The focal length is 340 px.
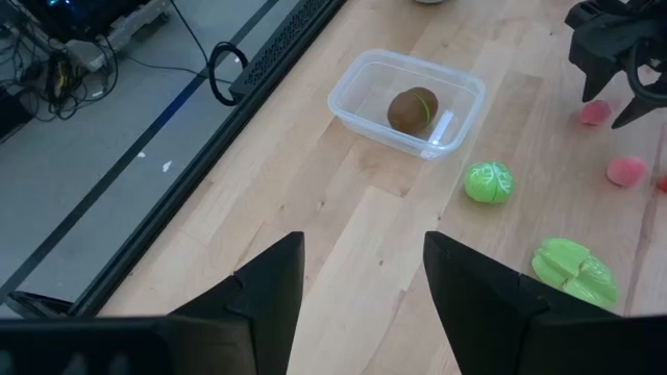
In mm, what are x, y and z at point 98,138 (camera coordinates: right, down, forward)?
(-1200, -266, 1686)

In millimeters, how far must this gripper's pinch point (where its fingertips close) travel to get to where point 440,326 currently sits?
267

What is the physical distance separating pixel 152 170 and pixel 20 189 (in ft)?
2.26

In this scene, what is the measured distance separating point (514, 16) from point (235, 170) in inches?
19.13

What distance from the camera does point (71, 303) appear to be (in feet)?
1.39

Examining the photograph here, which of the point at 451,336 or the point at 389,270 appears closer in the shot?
the point at 451,336

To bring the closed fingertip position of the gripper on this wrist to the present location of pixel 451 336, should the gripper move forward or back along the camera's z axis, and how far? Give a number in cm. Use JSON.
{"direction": "back", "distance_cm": 2.3}

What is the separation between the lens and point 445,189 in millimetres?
400

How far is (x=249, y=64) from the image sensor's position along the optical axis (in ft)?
3.12

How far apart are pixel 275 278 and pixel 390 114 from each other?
371 mm

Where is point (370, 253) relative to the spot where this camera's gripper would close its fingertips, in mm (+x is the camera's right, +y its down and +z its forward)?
(28, 51, 267)

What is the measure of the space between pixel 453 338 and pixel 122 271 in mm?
426

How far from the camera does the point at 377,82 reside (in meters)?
0.48

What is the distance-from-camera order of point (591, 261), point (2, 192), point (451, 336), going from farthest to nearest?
point (2, 192), point (591, 261), point (451, 336)

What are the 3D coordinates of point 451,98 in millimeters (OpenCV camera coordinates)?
(154, -123, 447)

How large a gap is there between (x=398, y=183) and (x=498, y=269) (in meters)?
0.34

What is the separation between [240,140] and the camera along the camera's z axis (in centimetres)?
47.6

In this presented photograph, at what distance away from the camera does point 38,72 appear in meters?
1.95

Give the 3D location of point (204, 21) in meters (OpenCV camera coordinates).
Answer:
(-0.794, -1.025, 2.025)

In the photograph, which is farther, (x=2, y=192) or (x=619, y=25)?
(x=2, y=192)

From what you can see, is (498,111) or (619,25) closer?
(619,25)

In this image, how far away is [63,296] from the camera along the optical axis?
1.32m

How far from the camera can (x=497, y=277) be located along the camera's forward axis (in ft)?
0.24

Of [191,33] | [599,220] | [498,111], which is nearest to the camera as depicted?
[599,220]

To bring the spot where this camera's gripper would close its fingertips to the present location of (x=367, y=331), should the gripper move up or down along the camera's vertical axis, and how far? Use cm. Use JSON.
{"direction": "down", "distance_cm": 12.3}

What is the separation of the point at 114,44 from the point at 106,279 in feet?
6.46

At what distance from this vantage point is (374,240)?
0.38 metres
